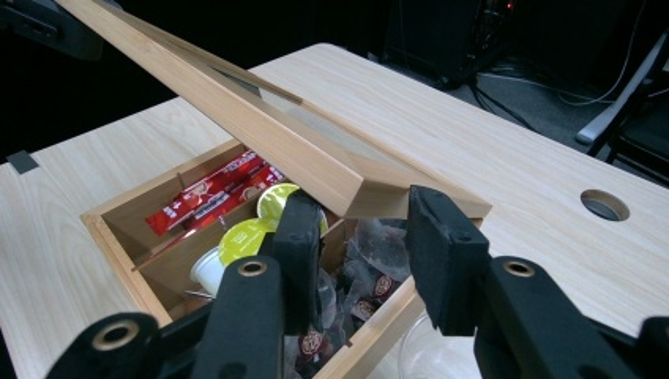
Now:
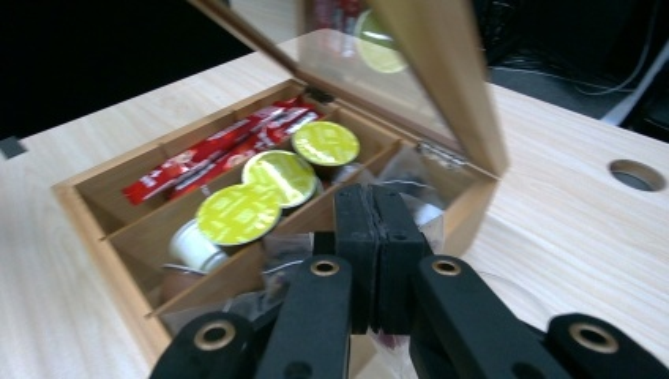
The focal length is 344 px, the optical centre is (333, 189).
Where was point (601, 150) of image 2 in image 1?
[576, 180]
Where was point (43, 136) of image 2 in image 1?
[52, 151]
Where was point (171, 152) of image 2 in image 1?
[187, 181]
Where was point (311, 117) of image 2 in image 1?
hidden
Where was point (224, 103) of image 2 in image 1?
hidden
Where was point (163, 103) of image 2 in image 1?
[169, 119]
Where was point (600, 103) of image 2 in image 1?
[582, 113]
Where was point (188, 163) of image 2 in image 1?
[206, 195]
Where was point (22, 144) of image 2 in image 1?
[33, 158]
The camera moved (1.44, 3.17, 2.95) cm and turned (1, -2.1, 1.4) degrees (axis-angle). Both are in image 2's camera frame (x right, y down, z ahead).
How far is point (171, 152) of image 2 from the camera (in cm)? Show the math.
Match in image 1: (187, 181)
Lens distortion: small
Corrected for the turn = (187, 181) rotated by (-1, 2.1, -1.4) degrees = (202, 190)
Shift in y = 190 - 152 = 38 px
Pixels from centre = 190 - 189 = 1 px
Depth = (focal length * move down - pixels from centre * move ahead) / shift = (344 * 3.17 - 1 * 2.95) / 38 = (1090.48 - 2.95) / 38 = 1087.53 / 38 = 28.6 cm
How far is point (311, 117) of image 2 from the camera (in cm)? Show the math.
Match in image 1: hidden, so can't triangulate
Depth by eye: about 31.1 cm
